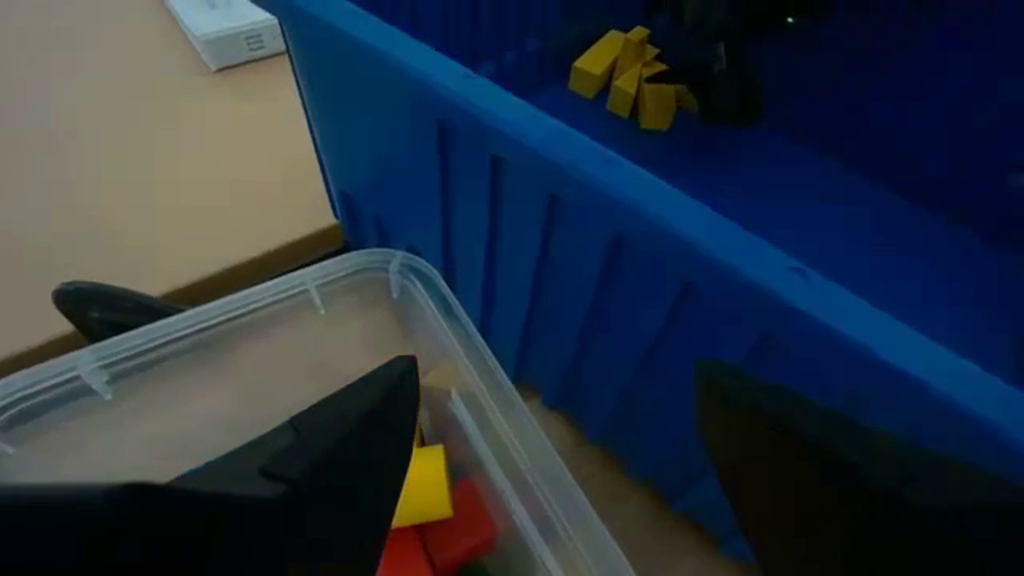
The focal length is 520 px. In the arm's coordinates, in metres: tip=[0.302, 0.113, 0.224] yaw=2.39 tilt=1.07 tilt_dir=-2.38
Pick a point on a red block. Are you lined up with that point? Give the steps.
Red block: at (464, 532)
Spot straight below the gripper: (517, 538)
Gap right in the picture ≈ -0.020 m
Gap up in the picture ≈ 0.014 m
Picture right, in the arm's axes = (cos(yaw), sin(yaw)) = (cos(2.39), sin(2.39)) = (-0.731, 0.683)
Picture up, in the arm's axes = (-sin(yaw), cos(yaw)) = (-0.683, -0.731)
Move = gap right * picture right + gap up * picture up = -0.020 * (-0.731, 0.683) + 0.014 * (-0.683, -0.731) = (0.005, -0.024) m
New position = tip + move = (0.302, 0.113) + (0.005, -0.024) = (0.307, 0.089) m
Distance to move = sqrt(0.005^2 + (-0.024)^2) = 0.025 m
Lined up (within 0.02 m)? 0.025 >= 0.02, so no
